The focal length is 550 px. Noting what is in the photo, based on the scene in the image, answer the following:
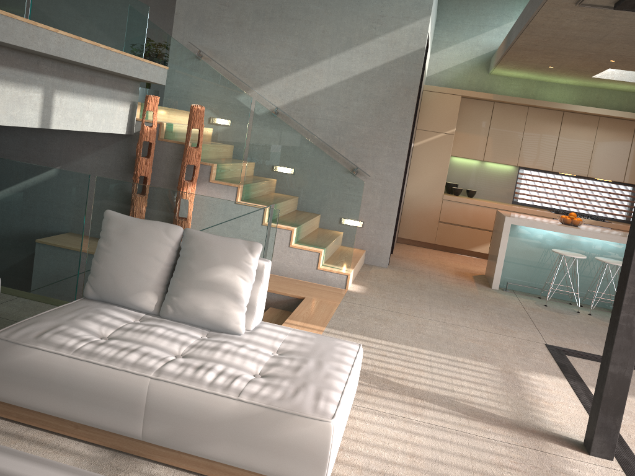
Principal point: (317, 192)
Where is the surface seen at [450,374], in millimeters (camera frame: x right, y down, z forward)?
(928, 1270, 3822)

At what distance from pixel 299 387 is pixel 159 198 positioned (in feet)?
6.11

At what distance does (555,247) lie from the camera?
665 cm

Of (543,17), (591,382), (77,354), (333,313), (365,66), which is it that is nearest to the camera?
(77,354)

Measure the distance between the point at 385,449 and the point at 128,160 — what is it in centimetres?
435

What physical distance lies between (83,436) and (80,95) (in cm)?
338

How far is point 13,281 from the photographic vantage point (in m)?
3.99

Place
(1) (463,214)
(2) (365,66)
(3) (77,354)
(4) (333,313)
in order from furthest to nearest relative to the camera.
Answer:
(1) (463,214), (2) (365,66), (4) (333,313), (3) (77,354)

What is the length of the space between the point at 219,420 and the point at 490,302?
4448 mm

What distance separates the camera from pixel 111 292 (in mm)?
2984

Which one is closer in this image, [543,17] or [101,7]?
[101,7]

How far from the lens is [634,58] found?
6.34 meters

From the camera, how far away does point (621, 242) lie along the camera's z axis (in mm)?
6352

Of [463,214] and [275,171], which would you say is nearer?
[275,171]

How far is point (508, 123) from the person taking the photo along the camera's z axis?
341 inches

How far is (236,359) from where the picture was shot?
2.55m

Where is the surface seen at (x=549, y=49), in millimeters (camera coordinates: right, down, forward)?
(2784, -1709, 6586)

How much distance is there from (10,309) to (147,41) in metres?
3.28

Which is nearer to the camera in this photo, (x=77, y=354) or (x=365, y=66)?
(x=77, y=354)

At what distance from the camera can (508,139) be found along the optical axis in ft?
28.5

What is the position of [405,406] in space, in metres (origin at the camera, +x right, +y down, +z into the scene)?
(0.52, 1.26, 3.22)

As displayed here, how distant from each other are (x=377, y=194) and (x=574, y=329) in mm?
2651

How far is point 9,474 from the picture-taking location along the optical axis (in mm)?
1772
